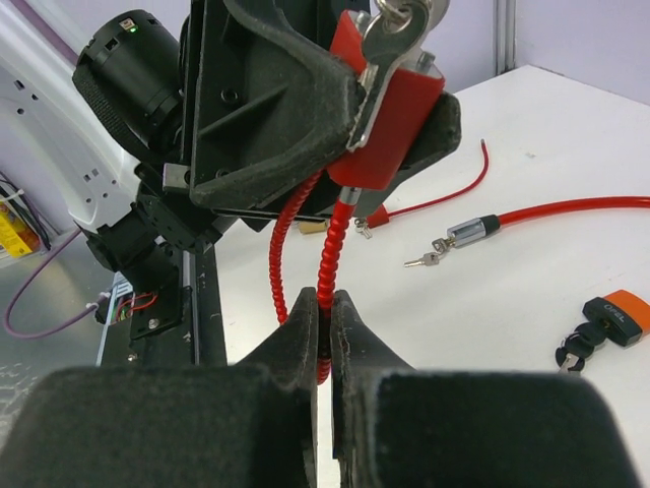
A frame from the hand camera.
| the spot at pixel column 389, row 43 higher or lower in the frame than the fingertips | higher |
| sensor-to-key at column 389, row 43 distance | 0.08 m |
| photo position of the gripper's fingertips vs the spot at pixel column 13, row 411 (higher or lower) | higher |
